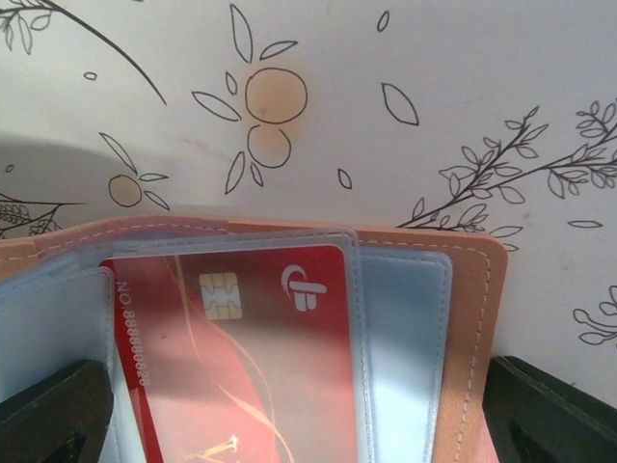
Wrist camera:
estimated depth of the point at [526, 267] = 86 mm
viewer distance to the point at [463, 269] = 87 mm
the point at [235, 70] camera depth = 81 mm
